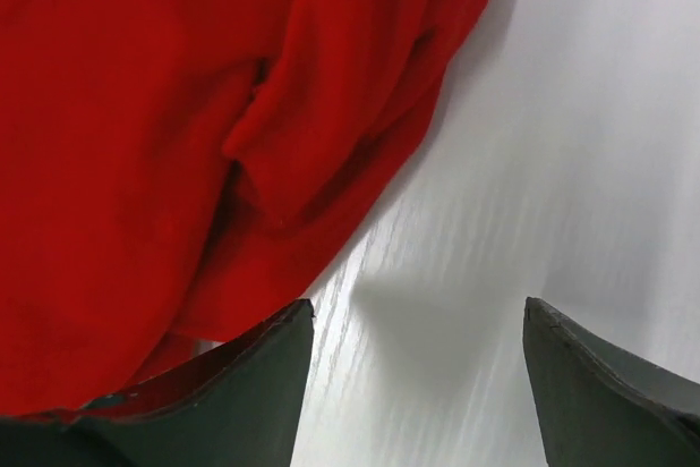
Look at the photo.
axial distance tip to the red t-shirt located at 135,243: 14 millimeters.
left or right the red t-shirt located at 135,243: Left.
